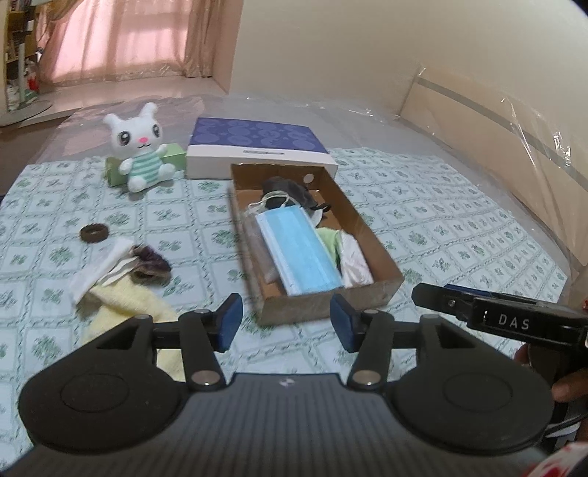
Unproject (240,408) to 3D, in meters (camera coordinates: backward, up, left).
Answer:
(-0.050, -0.038, 0.010)

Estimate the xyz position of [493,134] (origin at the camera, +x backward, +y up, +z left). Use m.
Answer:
(-1.146, 0.556, -1.159)

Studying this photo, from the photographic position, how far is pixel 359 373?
0.062 m

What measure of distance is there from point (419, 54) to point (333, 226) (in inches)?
68.10

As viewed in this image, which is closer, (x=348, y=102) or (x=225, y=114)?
(x=225, y=114)

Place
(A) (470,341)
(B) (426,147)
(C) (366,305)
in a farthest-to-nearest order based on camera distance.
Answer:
(B) (426,147) → (C) (366,305) → (A) (470,341)

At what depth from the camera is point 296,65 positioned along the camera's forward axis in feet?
4.194

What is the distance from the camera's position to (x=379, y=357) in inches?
2.70

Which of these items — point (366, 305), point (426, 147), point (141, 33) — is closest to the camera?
point (366, 305)

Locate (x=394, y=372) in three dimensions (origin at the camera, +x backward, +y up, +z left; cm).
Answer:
(-31.6, -18.8, -14.5)

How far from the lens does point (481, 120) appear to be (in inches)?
47.06

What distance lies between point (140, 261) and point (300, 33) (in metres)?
1.386

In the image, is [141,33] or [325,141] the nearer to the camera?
[325,141]

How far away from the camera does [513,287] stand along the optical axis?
0.503 m

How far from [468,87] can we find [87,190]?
1.893m

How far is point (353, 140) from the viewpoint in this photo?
100.7cm

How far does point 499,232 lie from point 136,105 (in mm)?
1472

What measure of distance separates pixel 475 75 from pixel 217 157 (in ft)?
5.469

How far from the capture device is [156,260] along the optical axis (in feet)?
1.171

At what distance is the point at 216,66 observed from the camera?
1.527 meters

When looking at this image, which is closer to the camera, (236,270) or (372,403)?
(372,403)

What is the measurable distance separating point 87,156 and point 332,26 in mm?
1356

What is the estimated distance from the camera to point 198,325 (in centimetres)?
9.0
